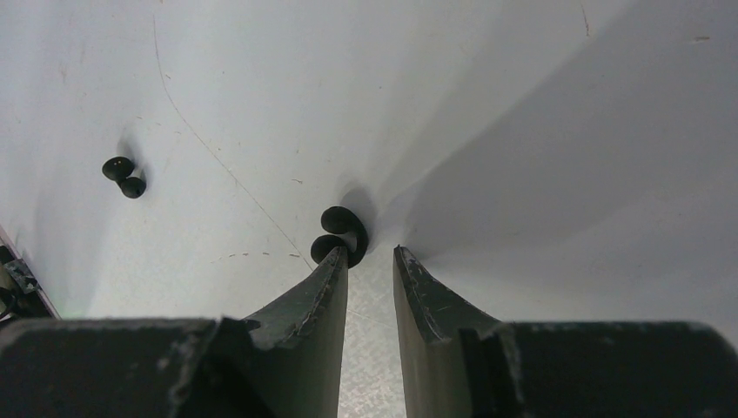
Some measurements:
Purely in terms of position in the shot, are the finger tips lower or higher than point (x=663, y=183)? lower
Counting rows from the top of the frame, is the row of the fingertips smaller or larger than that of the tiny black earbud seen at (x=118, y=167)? larger
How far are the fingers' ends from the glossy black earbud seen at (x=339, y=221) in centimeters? about 1.9 centimeters
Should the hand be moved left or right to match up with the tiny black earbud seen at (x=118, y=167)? left
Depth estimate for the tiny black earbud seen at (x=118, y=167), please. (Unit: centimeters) about 22.0 centimeters
